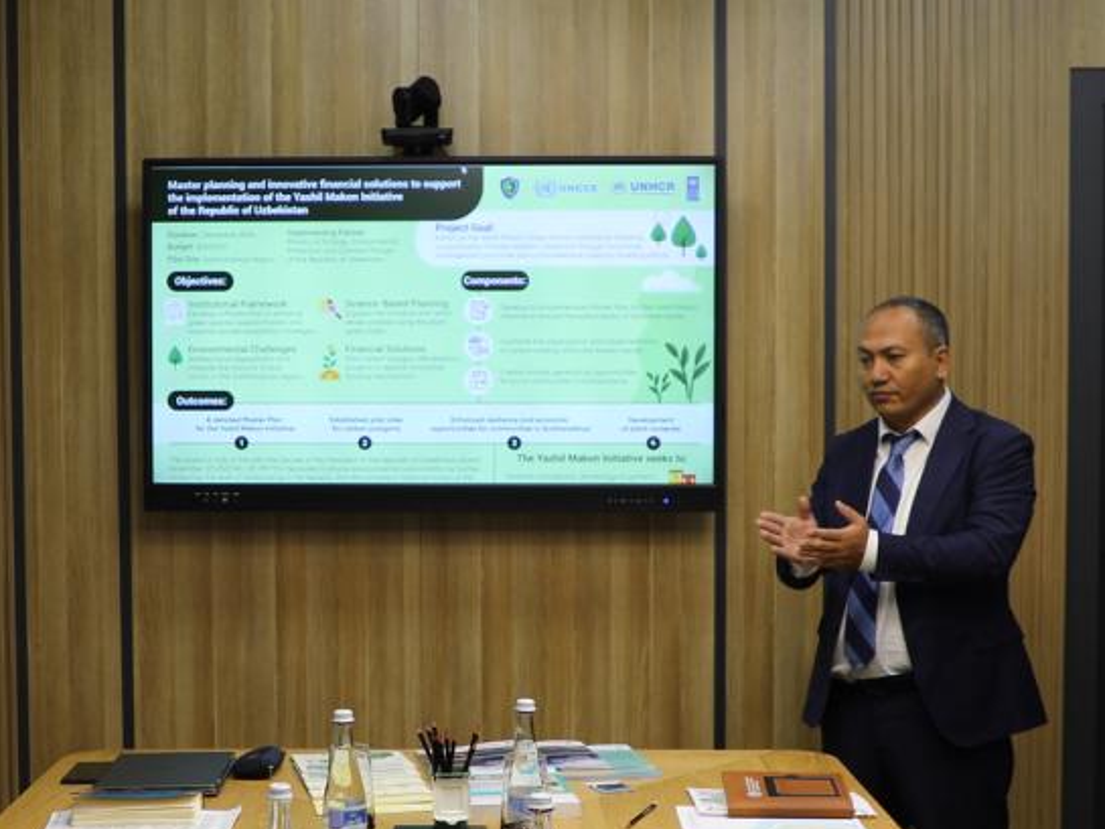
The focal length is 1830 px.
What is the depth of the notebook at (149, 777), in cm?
352.3
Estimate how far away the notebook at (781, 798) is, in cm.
327.0
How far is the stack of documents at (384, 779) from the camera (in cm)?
344.5
